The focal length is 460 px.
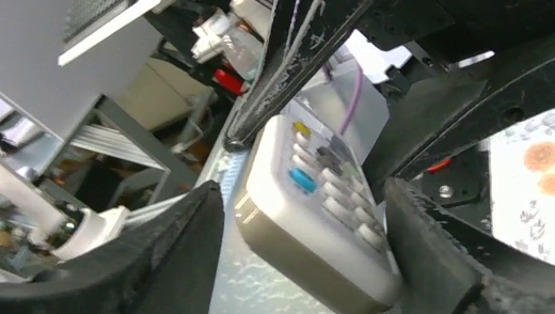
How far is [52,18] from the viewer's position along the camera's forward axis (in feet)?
7.044

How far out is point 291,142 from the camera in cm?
13.9

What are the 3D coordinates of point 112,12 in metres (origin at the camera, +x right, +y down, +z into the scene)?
(-0.275, -0.242, 0.775)

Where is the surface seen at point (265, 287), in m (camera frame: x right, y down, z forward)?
(-0.015, 0.173, 0.627)

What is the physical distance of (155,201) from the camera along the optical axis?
2531 millimetres

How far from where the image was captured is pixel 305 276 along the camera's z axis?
0.361ft

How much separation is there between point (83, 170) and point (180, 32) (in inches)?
58.49

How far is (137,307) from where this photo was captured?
7.5 cm

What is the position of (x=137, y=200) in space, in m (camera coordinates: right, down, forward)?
(-0.791, 0.242, 2.690)

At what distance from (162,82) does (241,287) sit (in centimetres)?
243.2

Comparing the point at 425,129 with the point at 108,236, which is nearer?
the point at 425,129

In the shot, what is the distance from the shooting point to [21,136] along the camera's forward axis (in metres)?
2.688

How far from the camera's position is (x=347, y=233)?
0.113 meters

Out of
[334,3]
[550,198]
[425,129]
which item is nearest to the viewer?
[334,3]

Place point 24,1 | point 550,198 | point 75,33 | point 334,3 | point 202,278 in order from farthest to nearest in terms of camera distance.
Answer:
1. point 24,1
2. point 75,33
3. point 550,198
4. point 334,3
5. point 202,278

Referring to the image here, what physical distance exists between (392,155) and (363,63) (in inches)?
12.55

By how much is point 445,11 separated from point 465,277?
13.4cm

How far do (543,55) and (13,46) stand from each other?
227.3 centimetres

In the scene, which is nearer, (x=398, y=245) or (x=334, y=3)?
(x=398, y=245)

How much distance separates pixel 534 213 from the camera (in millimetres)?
441

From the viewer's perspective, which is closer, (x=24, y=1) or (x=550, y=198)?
(x=550, y=198)

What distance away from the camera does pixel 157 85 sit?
2893 millimetres

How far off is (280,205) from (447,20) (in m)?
0.119
